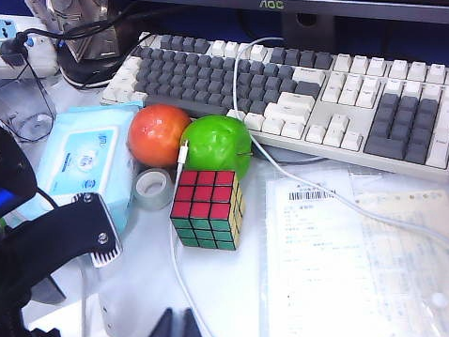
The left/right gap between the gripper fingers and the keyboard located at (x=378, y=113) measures 174 millimeters to the right.
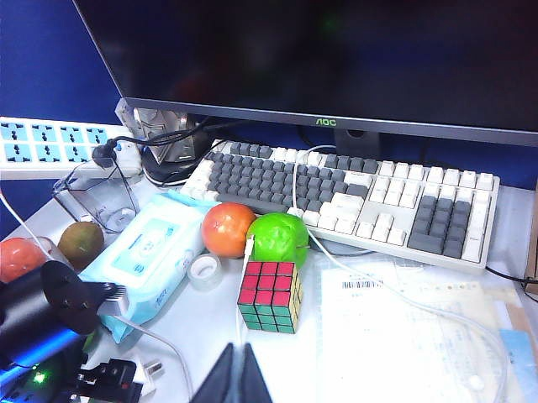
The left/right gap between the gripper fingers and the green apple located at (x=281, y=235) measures 11 millimeters to the right.
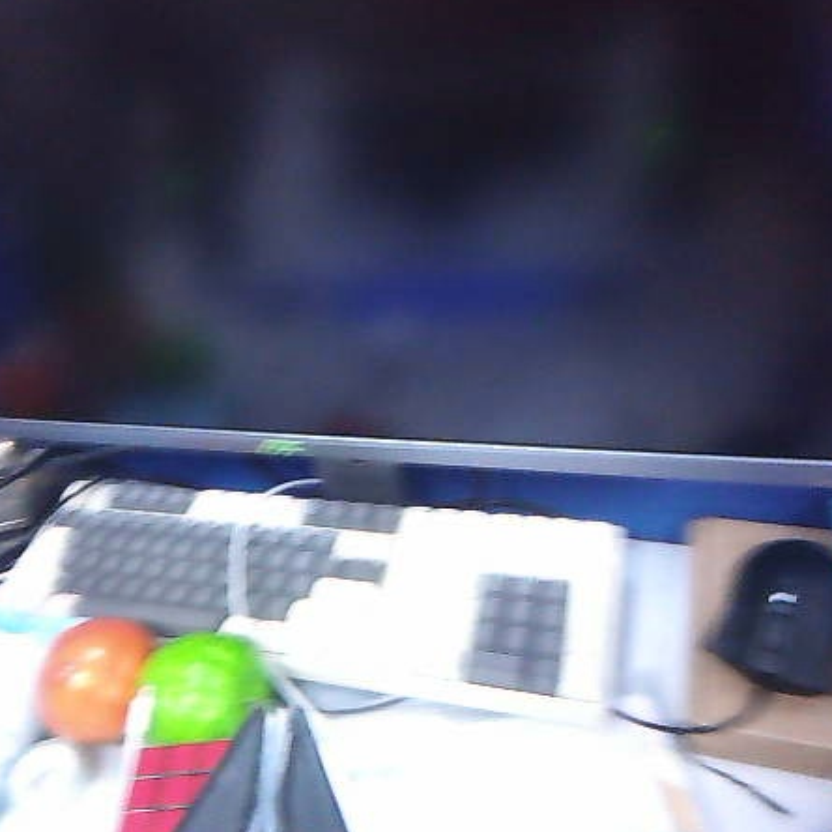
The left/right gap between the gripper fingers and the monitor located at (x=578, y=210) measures 100 millimeters to the right.
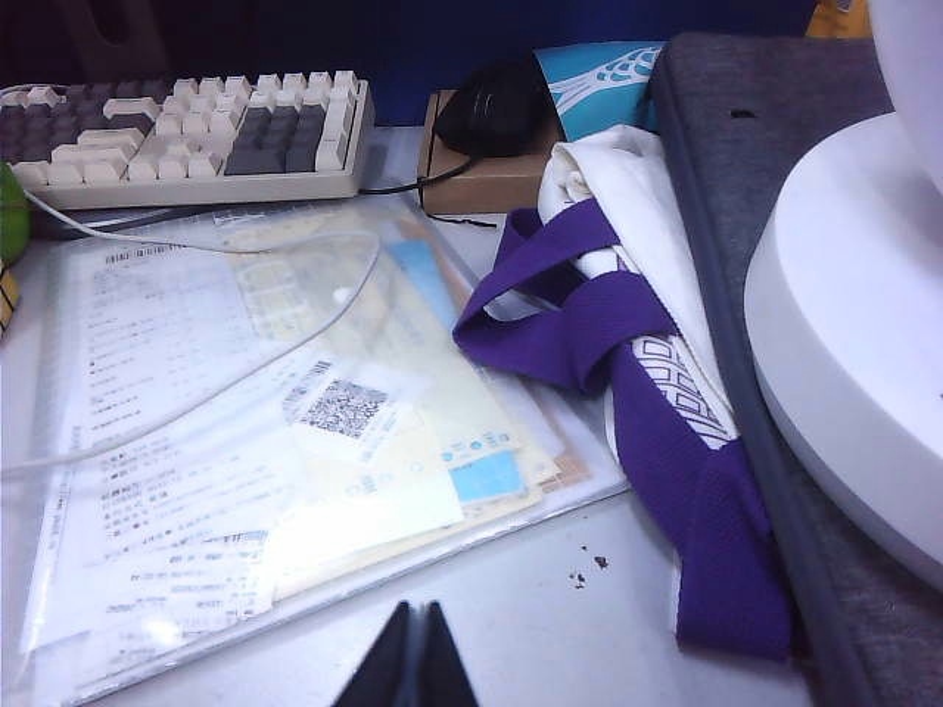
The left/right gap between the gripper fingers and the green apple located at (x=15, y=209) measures 278 millimeters to the left.
